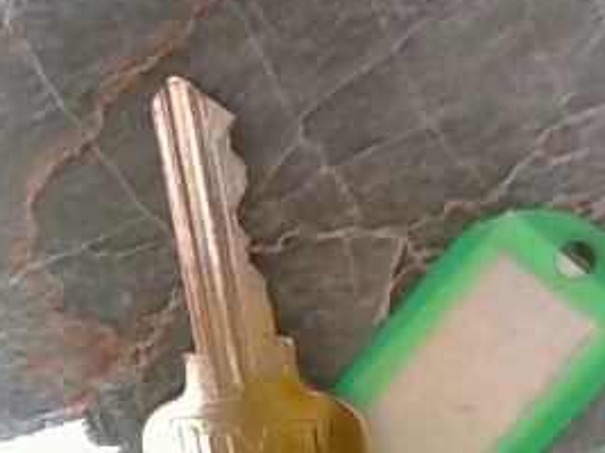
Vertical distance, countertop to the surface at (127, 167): 0.0 in.
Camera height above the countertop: 3.4 in.
